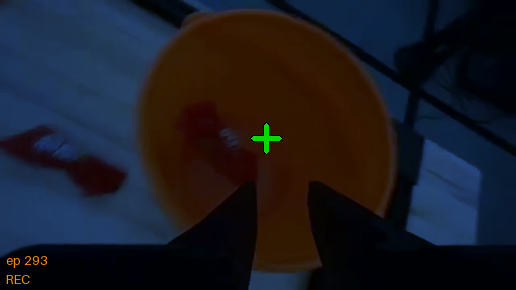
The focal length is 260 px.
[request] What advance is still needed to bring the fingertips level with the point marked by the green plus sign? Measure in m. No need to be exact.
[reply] 0.12
